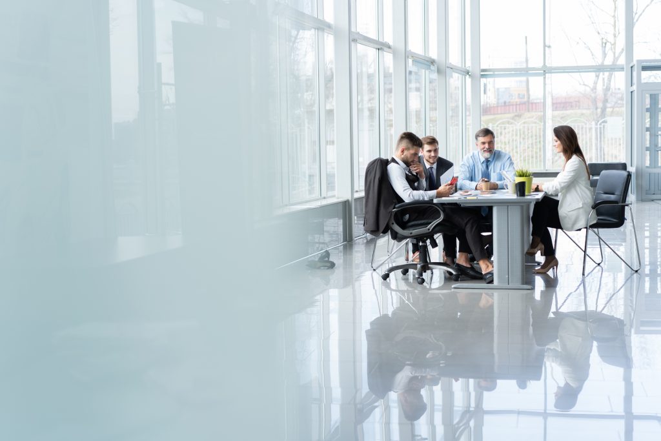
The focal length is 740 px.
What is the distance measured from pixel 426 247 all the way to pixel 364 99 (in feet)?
13.1

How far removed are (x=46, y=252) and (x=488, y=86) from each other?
612 inches

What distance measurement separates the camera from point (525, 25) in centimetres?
1620

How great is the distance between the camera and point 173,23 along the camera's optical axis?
73.3 inches

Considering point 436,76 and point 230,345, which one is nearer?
point 230,345

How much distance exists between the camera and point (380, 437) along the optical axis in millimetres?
2711

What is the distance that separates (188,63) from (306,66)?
6543 millimetres

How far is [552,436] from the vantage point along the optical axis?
8.78 ft

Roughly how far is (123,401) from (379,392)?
5.36 ft

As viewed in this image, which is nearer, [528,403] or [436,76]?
[528,403]

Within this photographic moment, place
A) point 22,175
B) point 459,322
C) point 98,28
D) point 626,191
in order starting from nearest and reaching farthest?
point 22,175
point 98,28
point 459,322
point 626,191

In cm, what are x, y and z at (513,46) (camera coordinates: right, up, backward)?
(403, 382, -1620)

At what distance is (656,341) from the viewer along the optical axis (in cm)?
397

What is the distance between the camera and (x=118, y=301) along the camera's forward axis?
1.72 m

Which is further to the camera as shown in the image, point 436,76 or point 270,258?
point 436,76

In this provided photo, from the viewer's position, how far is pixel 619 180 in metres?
6.10

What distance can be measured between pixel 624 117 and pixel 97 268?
15.5m

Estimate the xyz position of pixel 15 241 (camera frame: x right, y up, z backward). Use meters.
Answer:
(-0.67, -0.05, -1.56)

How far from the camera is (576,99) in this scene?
1598 centimetres

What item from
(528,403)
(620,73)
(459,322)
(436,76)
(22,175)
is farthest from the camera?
(620,73)

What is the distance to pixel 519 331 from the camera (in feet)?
14.0

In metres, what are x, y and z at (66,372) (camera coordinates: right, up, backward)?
(-0.58, -0.34, -1.62)

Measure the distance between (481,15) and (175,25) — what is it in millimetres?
15329
